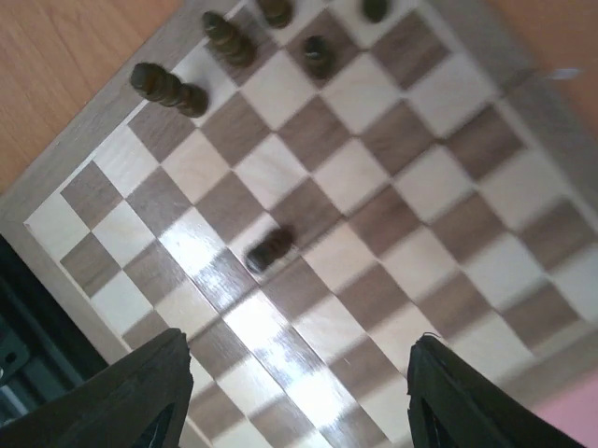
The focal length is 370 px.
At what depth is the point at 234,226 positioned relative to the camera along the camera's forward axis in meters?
0.204

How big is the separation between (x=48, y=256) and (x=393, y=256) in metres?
0.209

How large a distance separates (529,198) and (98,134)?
0.771ft

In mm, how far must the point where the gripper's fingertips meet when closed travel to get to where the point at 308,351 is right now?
120

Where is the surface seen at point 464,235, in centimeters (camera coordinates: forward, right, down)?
(18.7, 8.5, 0.6)

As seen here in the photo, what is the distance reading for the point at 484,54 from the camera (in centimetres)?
17.4

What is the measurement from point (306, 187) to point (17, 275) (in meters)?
0.230

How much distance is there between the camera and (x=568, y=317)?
0.186 m

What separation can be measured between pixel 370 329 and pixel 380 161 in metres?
0.091

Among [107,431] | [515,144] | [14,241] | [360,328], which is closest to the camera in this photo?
[107,431]

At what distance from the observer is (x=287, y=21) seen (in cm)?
18.3

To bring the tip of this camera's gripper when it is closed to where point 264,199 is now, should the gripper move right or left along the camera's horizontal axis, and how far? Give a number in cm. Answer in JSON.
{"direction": "left", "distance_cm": 2.0}

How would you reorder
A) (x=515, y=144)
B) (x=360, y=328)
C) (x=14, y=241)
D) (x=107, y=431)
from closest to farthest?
(x=107, y=431)
(x=515, y=144)
(x=360, y=328)
(x=14, y=241)

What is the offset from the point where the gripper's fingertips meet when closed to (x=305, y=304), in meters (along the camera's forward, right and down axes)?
(0.109, 0.002, 0.012)

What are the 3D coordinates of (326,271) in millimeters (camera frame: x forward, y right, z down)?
(200, 15, 26)

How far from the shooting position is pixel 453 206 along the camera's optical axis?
0.186 m

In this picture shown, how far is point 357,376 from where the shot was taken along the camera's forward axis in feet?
0.679

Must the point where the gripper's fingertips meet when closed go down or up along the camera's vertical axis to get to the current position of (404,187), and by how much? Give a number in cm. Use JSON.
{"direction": "up", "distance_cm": 5.2}

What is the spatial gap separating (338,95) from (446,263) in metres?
0.103

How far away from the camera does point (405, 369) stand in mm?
202

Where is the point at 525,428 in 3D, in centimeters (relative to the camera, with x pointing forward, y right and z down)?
(5.3, 3.3, 3.0)

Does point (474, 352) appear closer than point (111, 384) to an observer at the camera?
No

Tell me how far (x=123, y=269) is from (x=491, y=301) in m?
0.208

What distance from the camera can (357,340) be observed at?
204 mm

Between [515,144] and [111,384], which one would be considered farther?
[515,144]

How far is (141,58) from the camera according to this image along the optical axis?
200mm

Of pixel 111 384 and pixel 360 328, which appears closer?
pixel 111 384
